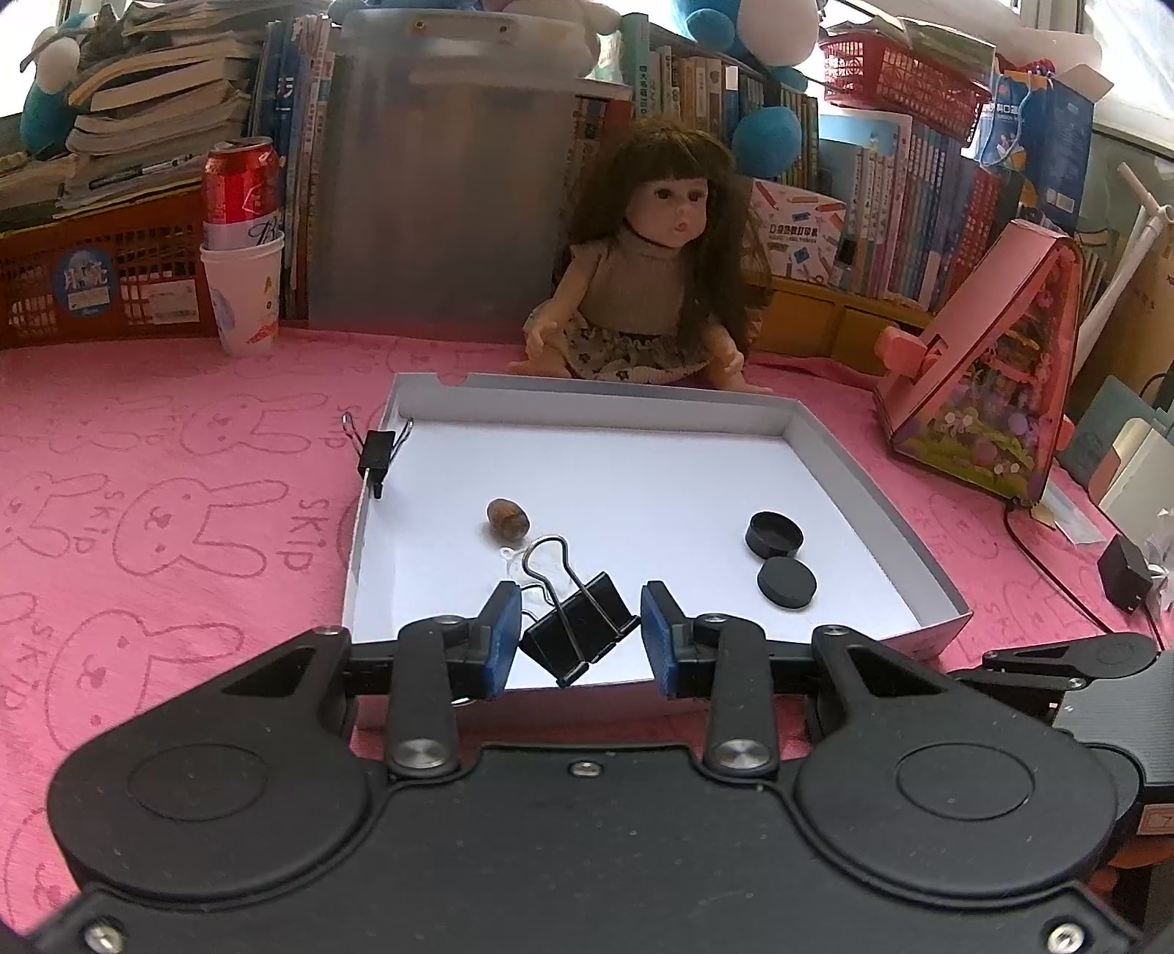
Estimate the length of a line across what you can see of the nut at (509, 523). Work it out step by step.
Physical span ≈ 2.4 cm
Endpoints: (496, 498), (518, 541)
Apparent span = sqrt((518 - 496)^2 + (541 - 498)^2) = 48 px
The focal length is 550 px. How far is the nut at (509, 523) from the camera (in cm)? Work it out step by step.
Depth = focal length * physical span / apparent span = 550 * 2.4 / 48 = 27.5 cm
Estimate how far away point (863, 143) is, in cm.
48.8
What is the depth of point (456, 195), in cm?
43.4
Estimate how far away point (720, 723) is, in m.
0.068
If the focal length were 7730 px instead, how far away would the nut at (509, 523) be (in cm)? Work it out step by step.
Depth = focal length * physical span / apparent span = 7730 * 2.4 / 48 = 386.5 cm
